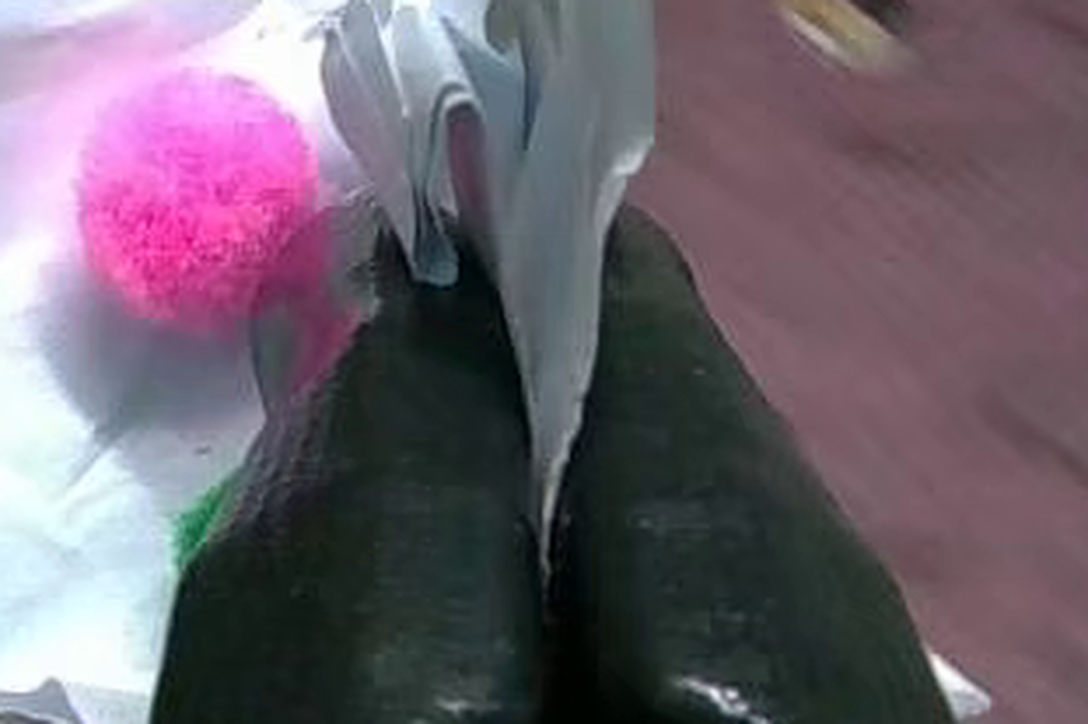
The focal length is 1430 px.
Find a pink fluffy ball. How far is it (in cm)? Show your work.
Location: (201, 173)
Opposite edges: (120, 295), (256, 87)
Size in the image = sqrt((256 - 120)^2 + (295 - 87)^2) = 249 px
Physical size: about 2.0 cm
Distance from the camera = focal length * physical size / size in the image = 1430 * 2.0 / 249 = 11.5 cm
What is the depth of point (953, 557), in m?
0.597
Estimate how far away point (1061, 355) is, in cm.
74.2
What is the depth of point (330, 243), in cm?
10.8
